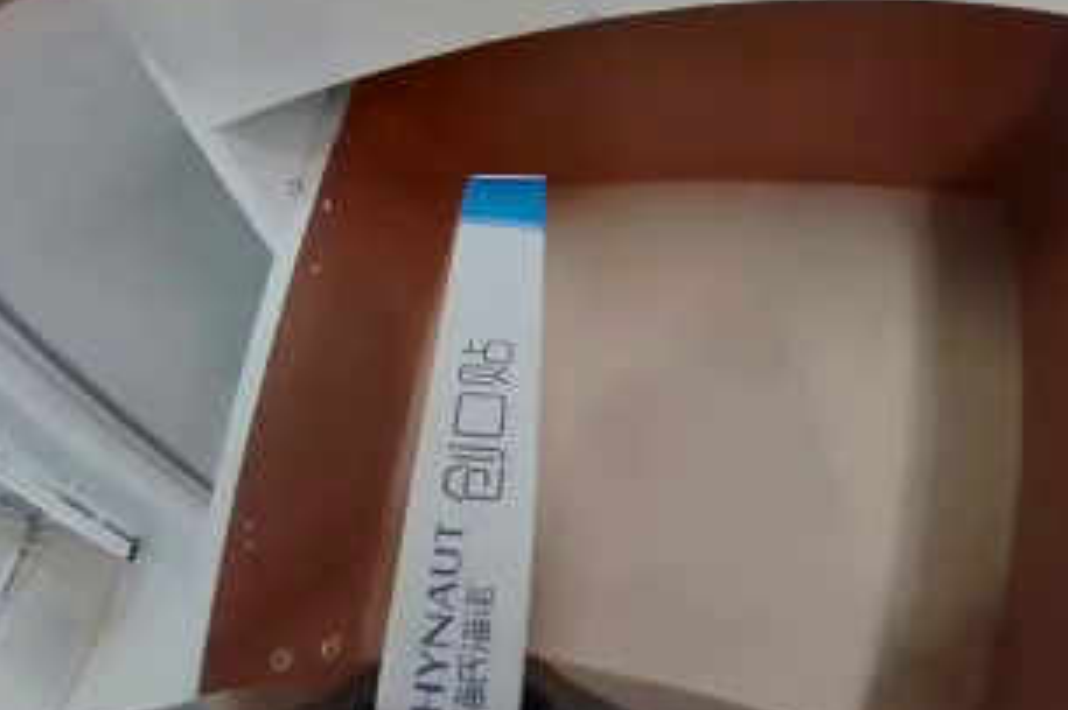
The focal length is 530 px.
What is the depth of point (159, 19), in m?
0.130
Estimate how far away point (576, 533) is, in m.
0.224
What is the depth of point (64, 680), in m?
1.199
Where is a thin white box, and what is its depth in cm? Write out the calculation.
Location: (477, 438)
Opposite edges: (416, 463), (537, 478)
Size in the image = √((537 - 416)² + (478 - 463)²) = 122 px
True size ≈ 2.3 cm
Depth = focal length × true size / size in the image = 530 × 2.3 / 122 = 10.0 cm
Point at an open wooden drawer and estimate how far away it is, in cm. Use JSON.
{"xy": [782, 403], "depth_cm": 19.3}
